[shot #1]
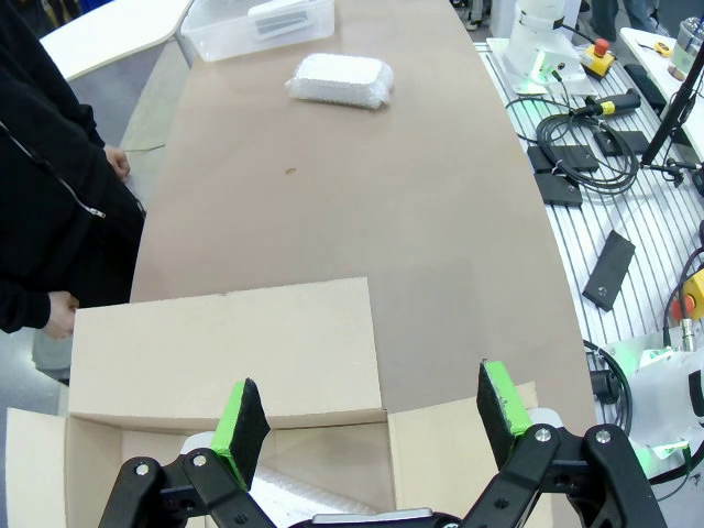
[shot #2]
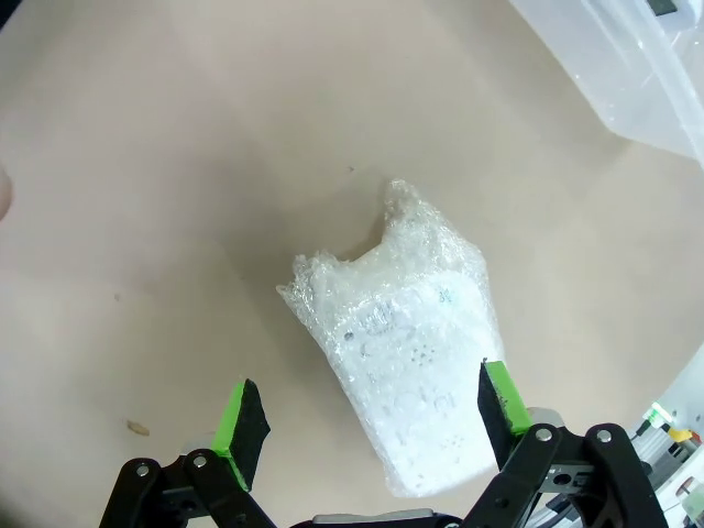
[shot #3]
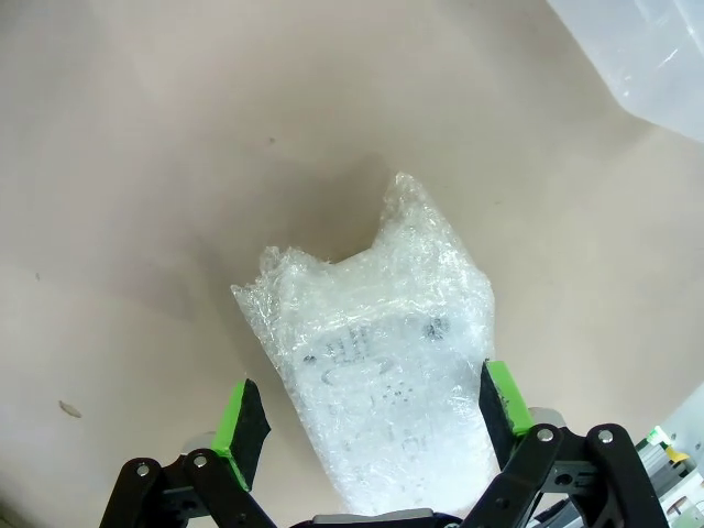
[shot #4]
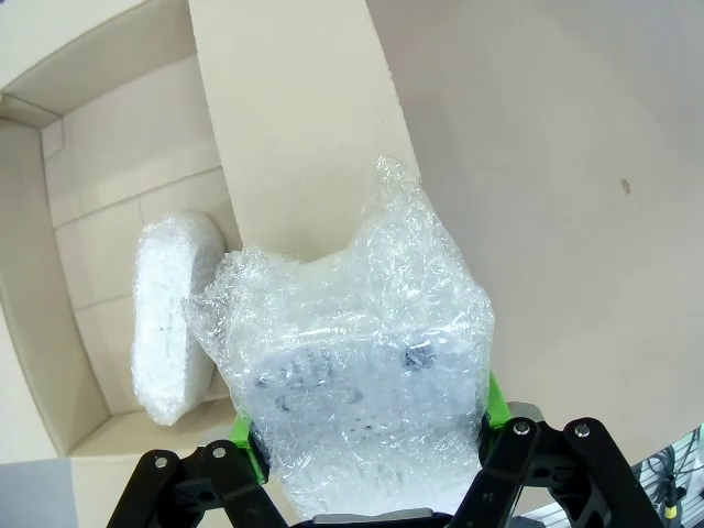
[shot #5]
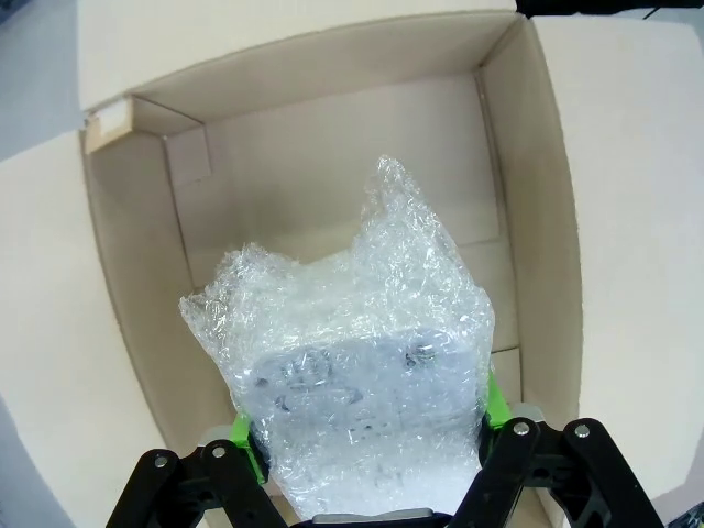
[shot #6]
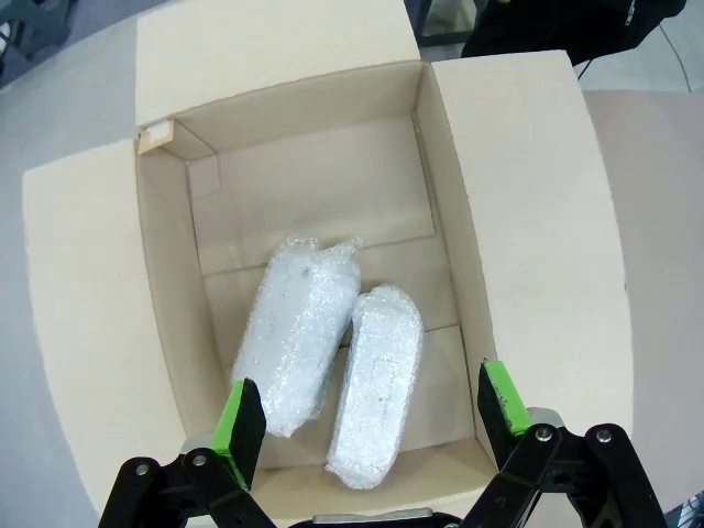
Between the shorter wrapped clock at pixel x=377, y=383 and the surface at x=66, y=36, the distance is 84.2 inches.
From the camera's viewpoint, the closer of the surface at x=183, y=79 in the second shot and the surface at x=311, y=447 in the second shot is the surface at x=183, y=79 in the second shot.
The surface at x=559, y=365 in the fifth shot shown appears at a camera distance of 8.7 inches.
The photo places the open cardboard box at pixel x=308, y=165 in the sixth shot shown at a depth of 15.1 inches.
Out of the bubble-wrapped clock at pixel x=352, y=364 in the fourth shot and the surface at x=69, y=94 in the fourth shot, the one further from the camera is the surface at x=69, y=94 in the fourth shot.
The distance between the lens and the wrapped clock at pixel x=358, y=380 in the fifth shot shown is 4.1 inches.
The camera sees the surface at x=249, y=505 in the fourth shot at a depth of 3.2 inches.
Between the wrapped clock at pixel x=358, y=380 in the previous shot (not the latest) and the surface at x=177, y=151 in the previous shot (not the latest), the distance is 10.0 inches.
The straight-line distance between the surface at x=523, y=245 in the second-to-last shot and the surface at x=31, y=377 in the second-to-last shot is 13.5 inches.
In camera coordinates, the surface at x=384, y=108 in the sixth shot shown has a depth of 13.8 inches.
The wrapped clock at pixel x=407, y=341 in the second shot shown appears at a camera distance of 6.8 inches.
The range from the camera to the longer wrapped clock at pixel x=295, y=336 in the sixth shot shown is 12.1 inches.
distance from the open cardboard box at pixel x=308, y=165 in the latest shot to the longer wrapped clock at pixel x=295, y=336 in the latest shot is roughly 6.8 inches
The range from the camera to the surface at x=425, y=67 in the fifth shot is 9.2 inches.
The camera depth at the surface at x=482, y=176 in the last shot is 10.7 inches.
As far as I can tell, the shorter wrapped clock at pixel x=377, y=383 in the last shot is 12.0 inches from the camera.
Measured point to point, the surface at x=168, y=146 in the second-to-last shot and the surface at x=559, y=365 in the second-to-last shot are 12.6 inches apart.
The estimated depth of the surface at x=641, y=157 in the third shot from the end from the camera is 13.4 inches.
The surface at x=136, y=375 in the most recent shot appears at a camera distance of 11.2 inches.
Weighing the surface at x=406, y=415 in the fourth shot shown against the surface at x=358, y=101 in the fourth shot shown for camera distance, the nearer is the surface at x=406, y=415 in the fourth shot shown.
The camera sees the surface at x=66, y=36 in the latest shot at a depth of 52.8 inches.
